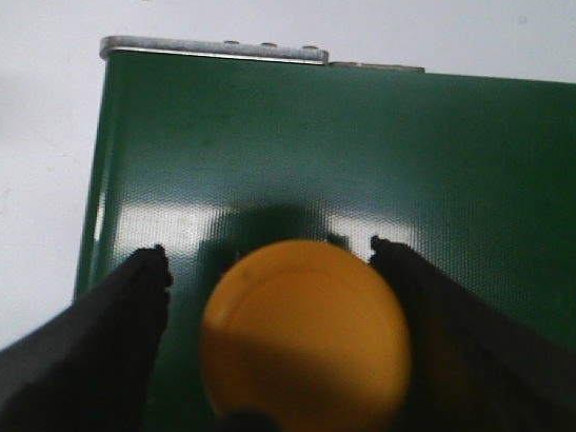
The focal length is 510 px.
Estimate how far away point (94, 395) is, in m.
0.083
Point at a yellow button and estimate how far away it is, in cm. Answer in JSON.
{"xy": [305, 344], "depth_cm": 9.7}
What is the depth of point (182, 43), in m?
0.178
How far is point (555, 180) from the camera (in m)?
0.169
